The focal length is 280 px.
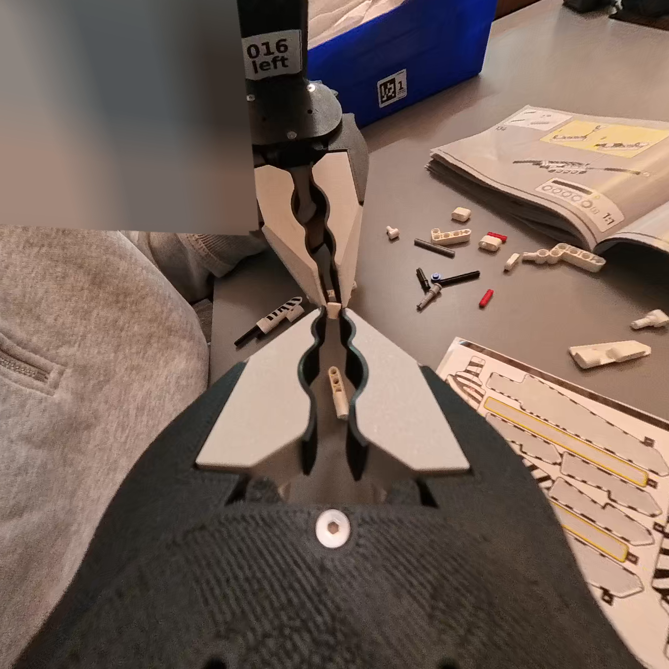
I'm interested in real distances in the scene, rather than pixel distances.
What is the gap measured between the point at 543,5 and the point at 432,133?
14.55 inches

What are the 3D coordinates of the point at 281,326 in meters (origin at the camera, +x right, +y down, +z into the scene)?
(-0.048, -0.007, 0.255)

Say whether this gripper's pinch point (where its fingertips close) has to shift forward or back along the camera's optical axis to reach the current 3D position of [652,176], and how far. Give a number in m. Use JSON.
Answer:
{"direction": "forward", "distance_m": 0.050}

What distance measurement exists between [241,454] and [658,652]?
0.603ft

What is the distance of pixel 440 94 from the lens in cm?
39.7

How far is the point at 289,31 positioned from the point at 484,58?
43.1 centimetres

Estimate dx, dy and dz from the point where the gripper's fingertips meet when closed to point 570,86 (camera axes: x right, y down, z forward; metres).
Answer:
(0.270, -0.269, 0.168)

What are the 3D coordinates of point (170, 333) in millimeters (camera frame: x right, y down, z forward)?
(-135, -1, 232)

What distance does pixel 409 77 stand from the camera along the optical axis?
1.218 feet

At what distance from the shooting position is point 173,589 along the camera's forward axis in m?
0.043

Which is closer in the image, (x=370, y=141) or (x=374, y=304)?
(x=374, y=304)

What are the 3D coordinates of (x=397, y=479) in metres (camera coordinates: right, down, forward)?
(0.015, 0.035, 0.067)

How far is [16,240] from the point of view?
0.184m

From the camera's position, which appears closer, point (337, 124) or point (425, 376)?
point (425, 376)

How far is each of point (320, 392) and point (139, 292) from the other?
0.167 m

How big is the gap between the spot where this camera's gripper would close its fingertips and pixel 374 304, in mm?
92

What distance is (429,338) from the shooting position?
0.208 meters

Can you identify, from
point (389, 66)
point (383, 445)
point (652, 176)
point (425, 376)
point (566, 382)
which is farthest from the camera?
point (389, 66)

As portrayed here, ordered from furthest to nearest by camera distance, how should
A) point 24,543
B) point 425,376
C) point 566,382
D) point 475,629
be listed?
point 566,382 → point 24,543 → point 425,376 → point 475,629

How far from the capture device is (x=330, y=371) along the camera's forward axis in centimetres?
20.9

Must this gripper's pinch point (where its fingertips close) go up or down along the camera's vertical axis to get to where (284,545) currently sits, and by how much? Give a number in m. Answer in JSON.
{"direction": "down", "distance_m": 0.050}

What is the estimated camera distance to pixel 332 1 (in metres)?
0.327

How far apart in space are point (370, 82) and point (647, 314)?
393mm

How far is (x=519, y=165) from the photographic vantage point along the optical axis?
253 mm

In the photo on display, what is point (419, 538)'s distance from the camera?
49mm

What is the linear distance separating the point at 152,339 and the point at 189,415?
17.7cm

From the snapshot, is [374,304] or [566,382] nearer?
[566,382]
